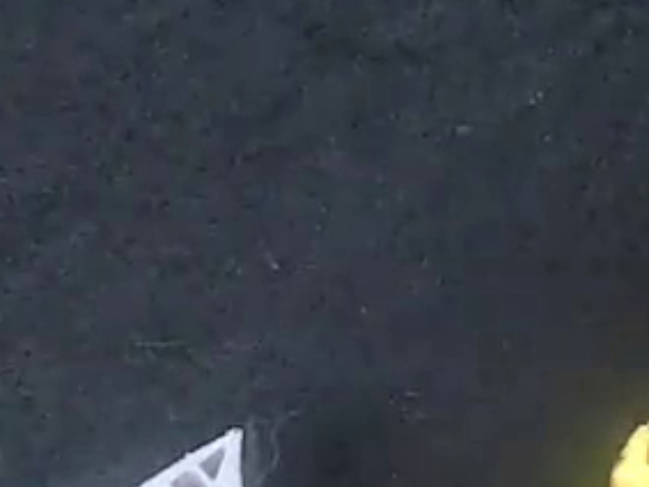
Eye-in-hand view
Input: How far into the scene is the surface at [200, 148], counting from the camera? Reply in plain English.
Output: Somewhere near 15.4 cm.
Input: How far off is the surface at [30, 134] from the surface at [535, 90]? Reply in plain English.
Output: I get 7.6 cm.
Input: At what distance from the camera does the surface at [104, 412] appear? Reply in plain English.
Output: Somewhere near 15.0 cm.
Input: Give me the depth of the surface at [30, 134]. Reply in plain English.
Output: That's 14.9 cm.
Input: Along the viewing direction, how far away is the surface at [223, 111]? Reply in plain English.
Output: Somewhere near 15.5 cm.
